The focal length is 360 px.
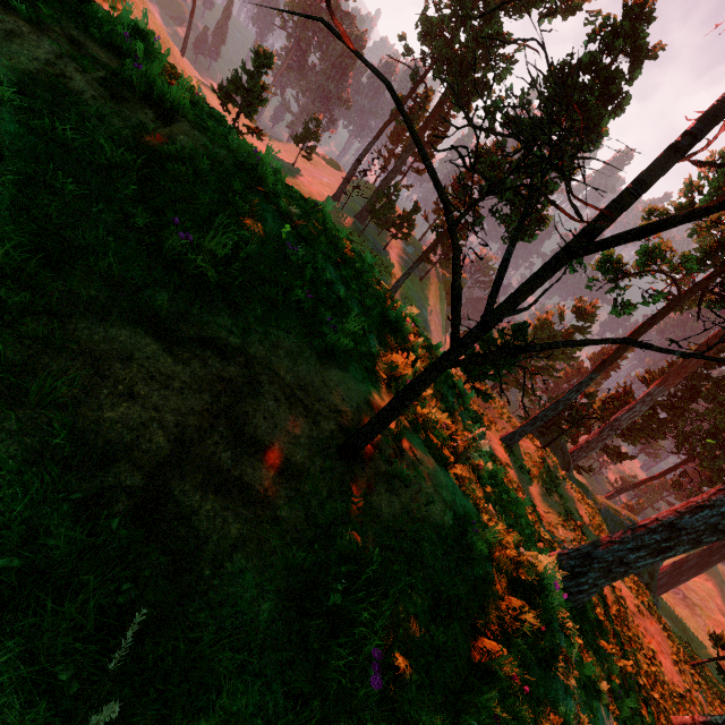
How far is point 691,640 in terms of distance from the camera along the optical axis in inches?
1337

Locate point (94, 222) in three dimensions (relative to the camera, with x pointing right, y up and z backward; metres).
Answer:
(-2.10, 1.10, -2.84)

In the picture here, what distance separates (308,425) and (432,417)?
2.67 m

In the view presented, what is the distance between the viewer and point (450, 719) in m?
2.65

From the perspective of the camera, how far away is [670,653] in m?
14.0

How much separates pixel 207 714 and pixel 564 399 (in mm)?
20138

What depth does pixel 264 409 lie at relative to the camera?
3.00 m

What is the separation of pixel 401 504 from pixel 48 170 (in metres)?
4.03

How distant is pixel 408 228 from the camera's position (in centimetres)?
3997

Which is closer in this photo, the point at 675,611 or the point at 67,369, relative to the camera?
the point at 67,369

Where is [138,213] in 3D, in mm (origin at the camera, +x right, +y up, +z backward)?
(-1891, 1259, -3064)

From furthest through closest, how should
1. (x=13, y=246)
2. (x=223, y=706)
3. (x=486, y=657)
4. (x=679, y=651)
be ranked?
(x=679, y=651) → (x=486, y=657) → (x=13, y=246) → (x=223, y=706)

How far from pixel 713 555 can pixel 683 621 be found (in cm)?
836

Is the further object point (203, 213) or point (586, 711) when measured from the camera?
point (586, 711)

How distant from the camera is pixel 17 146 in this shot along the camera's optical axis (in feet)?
8.87

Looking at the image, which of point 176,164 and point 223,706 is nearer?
point 223,706

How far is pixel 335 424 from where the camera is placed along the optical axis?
3428 mm

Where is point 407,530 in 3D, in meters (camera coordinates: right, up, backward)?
(0.41, -1.56, -3.35)

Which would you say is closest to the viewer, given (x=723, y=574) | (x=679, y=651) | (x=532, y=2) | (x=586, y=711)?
(x=586, y=711)

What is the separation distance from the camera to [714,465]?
114ft

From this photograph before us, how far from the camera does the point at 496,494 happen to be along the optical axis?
306 inches

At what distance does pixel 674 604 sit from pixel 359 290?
54.0 meters

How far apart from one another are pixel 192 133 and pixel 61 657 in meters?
4.69
